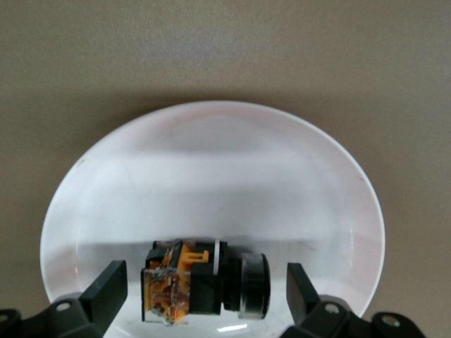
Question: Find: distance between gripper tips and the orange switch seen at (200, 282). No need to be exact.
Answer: 3 cm.

